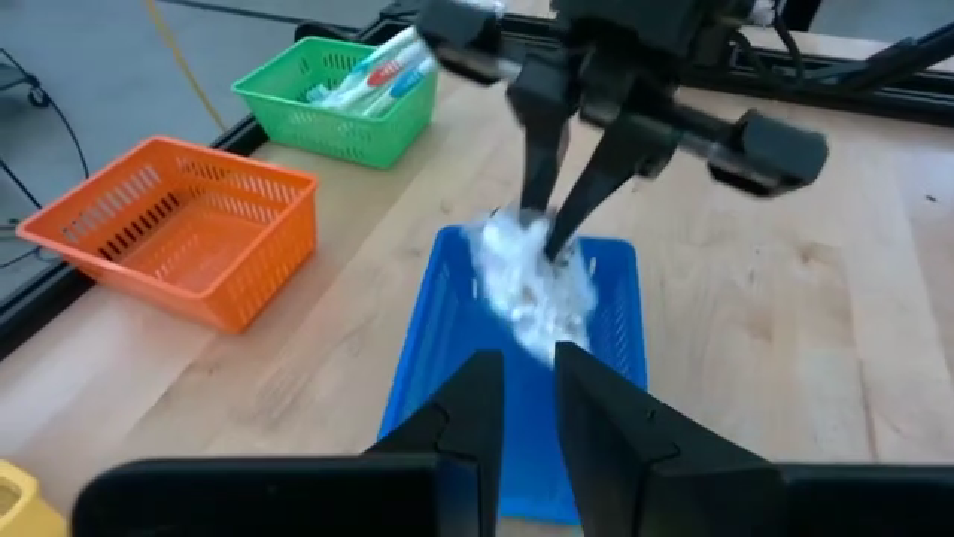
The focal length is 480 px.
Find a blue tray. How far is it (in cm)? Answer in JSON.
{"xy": [455, 328], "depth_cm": 29.9}
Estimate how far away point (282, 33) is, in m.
2.627
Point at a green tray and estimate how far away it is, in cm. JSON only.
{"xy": [368, 140], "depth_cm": 38.9}
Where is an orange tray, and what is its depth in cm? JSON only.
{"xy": [184, 225], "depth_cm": 36.8}
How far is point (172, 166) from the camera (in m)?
0.360
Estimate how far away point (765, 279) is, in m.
0.324
